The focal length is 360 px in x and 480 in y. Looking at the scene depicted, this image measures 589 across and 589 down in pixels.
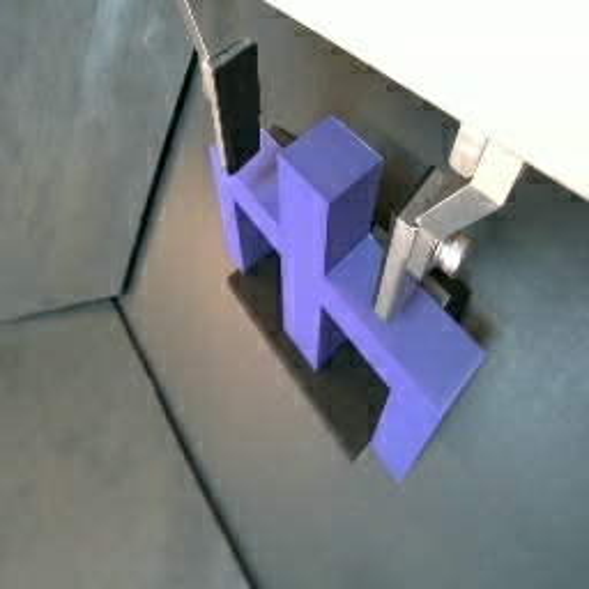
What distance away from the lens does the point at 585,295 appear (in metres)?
0.161

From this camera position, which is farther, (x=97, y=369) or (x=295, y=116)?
(x=97, y=369)

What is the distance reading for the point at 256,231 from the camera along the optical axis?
0.769 feet

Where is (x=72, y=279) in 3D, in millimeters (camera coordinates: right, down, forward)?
(-229, -12, 379)

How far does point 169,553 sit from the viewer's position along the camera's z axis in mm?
294

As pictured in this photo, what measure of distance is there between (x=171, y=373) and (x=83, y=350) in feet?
0.354

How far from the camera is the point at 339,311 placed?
159 mm

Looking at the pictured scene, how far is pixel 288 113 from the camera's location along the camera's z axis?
25.8 centimetres

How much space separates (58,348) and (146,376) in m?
0.105

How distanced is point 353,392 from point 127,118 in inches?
10.70

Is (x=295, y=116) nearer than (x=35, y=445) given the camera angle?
Yes

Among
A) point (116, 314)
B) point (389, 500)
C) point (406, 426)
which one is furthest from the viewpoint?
point (116, 314)

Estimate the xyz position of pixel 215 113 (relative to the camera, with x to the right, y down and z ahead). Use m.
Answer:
(-0.030, -0.056, 0.149)

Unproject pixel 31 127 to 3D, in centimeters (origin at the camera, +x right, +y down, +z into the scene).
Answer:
(-23.7, -11.5, 32.7)

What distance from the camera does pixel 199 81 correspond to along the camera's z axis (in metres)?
0.314

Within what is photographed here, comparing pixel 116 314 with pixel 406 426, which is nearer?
pixel 406 426

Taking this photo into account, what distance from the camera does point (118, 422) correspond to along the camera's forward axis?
343 mm

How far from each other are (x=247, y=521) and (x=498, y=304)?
22.2 cm

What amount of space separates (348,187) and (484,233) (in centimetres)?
9.3

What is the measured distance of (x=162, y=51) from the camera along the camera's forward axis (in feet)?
1.003

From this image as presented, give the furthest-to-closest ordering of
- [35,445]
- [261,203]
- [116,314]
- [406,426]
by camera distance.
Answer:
[116,314]
[35,445]
[261,203]
[406,426]

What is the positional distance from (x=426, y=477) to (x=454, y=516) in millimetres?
20

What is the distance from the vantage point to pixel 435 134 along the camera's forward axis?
19.8 cm
